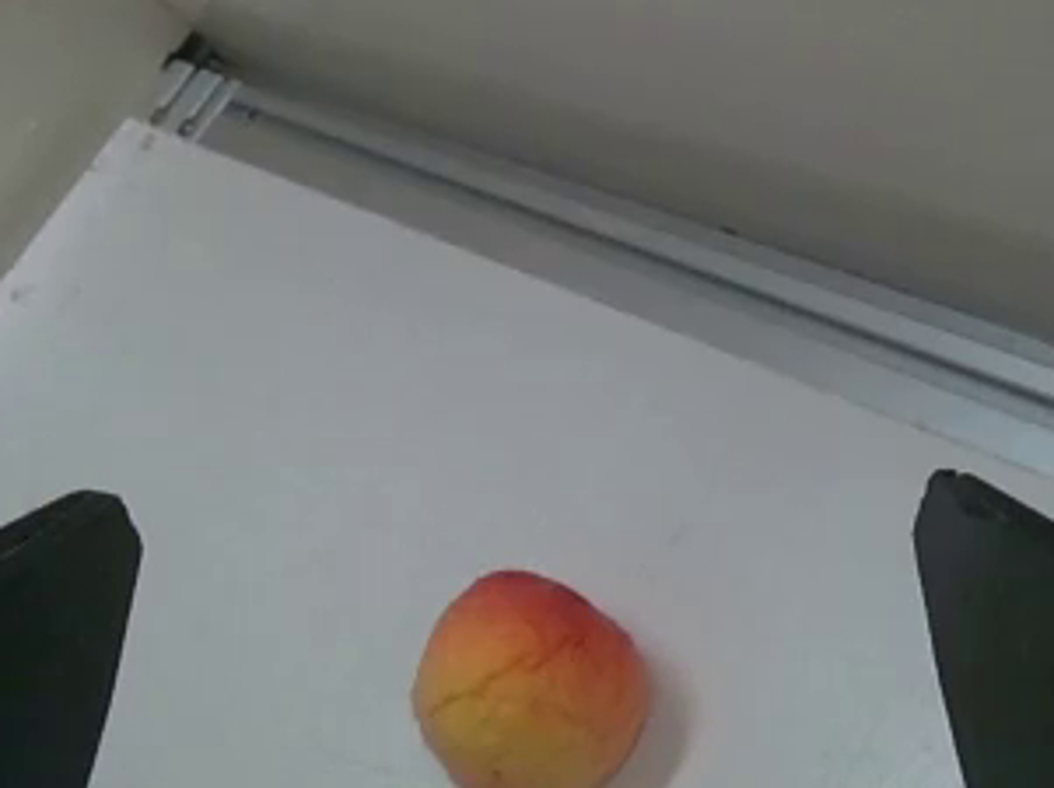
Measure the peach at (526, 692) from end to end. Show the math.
Actual span ≈ 6.4 cm
Opposite edges: (446, 612), (609, 776)
Span in the image = √((609 - 446)² + (776 - 612)²) = 231 px
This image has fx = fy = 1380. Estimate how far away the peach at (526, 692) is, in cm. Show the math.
Depth = focal length · actual span / span in the image = 1380 · 6.4 / 231 = 38.2 cm
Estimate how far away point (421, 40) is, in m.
0.57
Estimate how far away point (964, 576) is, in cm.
13.0
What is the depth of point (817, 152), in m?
0.45
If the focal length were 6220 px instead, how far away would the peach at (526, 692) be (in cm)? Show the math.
Depth = focal length · actual span / span in the image = 6220 · 6.4 / 231 = 172.3 cm
